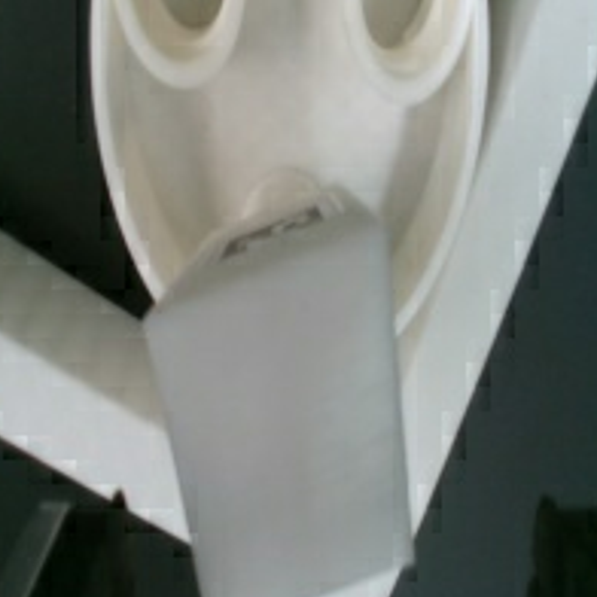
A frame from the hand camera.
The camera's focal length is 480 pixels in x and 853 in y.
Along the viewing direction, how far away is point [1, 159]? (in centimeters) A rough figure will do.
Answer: 16 cm.
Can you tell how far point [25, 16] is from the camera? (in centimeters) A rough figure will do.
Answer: 15 cm.
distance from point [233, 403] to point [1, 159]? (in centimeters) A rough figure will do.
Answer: 13 cm.
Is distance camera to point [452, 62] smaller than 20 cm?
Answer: Yes.
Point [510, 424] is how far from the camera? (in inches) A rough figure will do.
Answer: 7 in.
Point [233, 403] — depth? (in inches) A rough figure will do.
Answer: 3 in.
